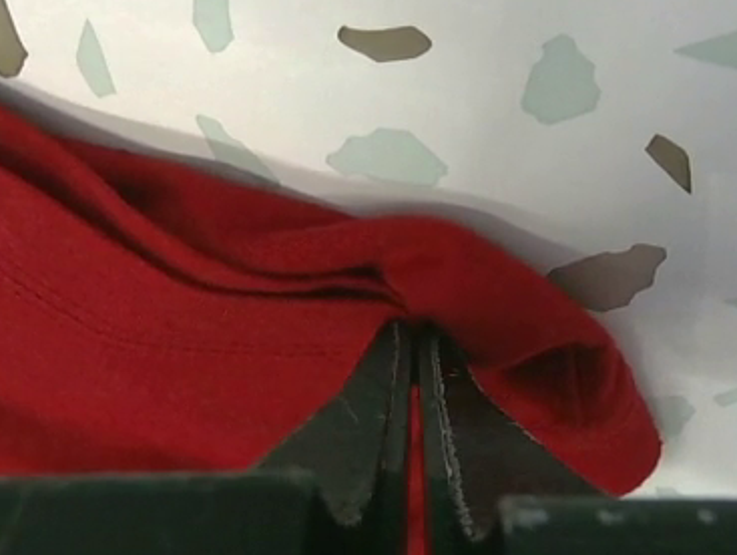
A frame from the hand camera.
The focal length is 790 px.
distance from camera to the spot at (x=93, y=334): 173 mm
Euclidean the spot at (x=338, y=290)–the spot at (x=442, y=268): 24 mm
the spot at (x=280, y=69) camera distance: 125 mm
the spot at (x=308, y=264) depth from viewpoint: 144 mm
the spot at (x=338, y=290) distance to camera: 150 mm
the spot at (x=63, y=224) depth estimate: 158 mm
